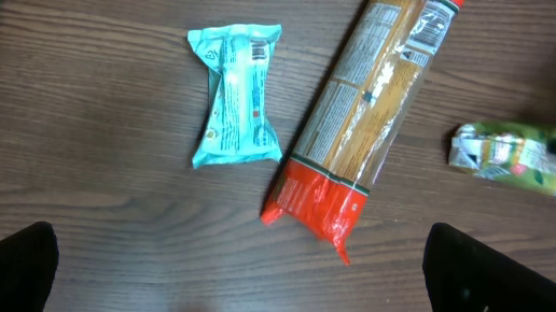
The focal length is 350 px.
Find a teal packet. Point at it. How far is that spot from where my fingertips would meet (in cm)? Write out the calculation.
Where the fingertips would meet: at (231, 243), depth ≈ 9.5 cm
Teal packet: at (232, 47), depth ≈ 30.3 cm
Forward = object depth - fingertip depth = 30.3 - 9.5 = 20.8 cm
Right of the fingertips ≈ -0.2 cm
Down from the fingertips ≈ -9.5 cm
Distance = √(forward² + right² + down²) = √(20.8² + (-0.2)² + (-9.5)²) = 22.9 cm
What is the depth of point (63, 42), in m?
0.317
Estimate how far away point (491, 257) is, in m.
0.074
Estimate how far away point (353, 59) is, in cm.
31.7
